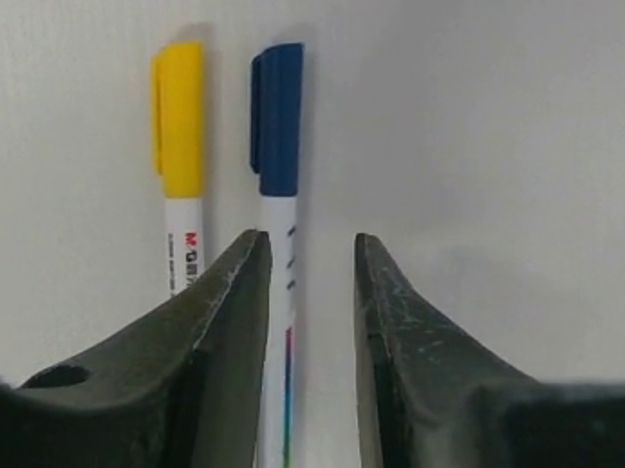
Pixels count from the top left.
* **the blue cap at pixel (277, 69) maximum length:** 41mm.
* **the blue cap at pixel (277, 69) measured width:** 13mm.
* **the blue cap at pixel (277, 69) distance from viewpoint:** 192mm.
